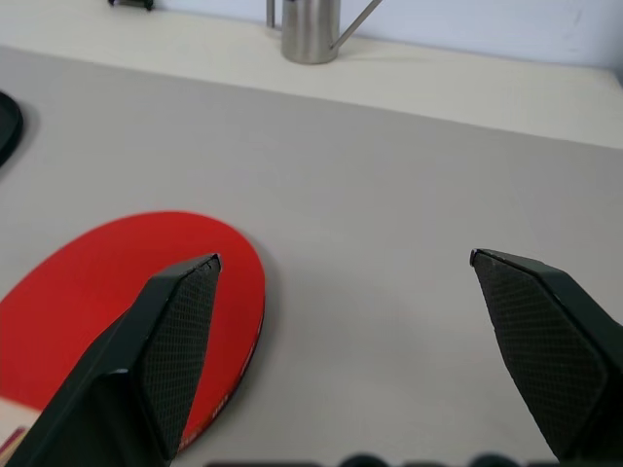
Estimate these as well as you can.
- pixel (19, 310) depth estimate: 9.2 inches
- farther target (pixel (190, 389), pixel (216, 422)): pixel (216, 422)
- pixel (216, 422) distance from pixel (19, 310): 5.7 inches
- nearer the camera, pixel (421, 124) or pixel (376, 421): pixel (376, 421)
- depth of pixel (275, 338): 9.0 inches
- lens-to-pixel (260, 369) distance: 8.5 inches
